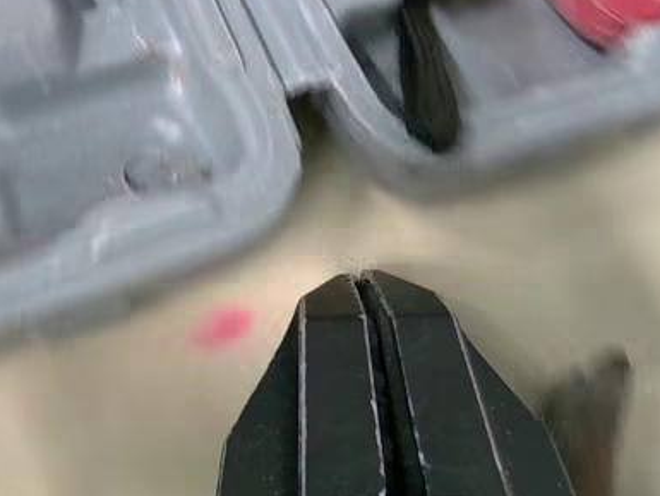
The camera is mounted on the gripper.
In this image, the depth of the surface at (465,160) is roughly 9.6 centimeters.
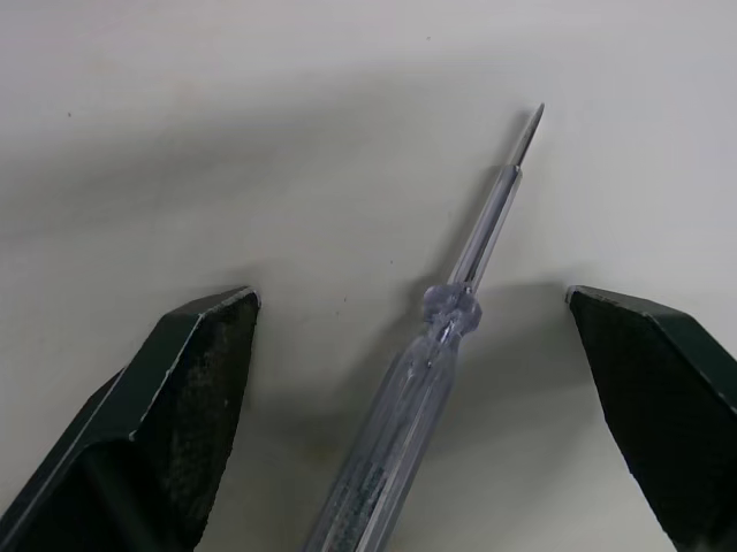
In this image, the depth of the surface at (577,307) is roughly 10.0 centimeters.
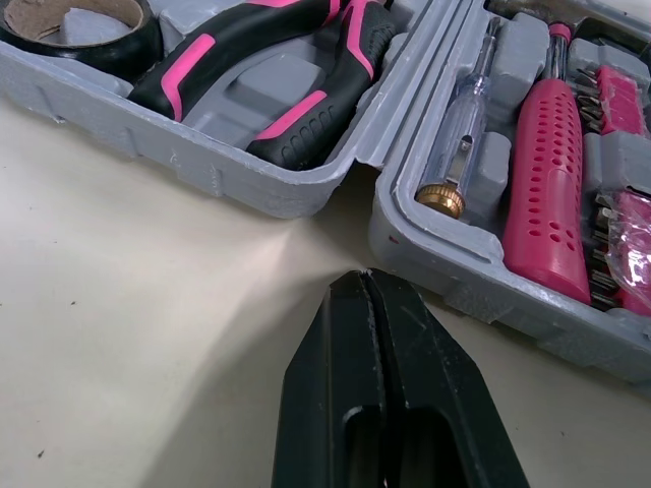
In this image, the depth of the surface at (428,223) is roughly 8.8 centimeters.
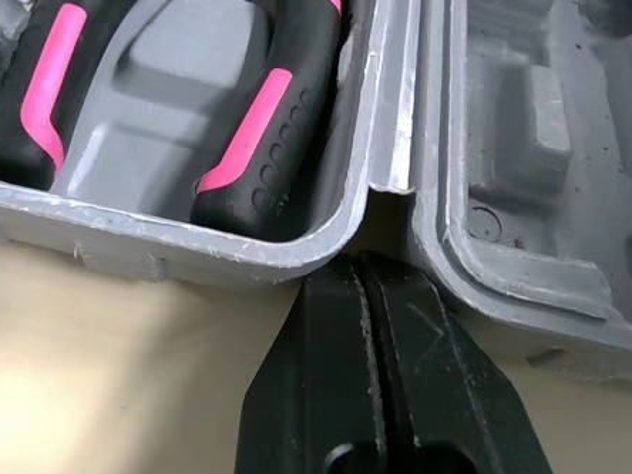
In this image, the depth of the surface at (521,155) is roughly 10.7 centimeters.
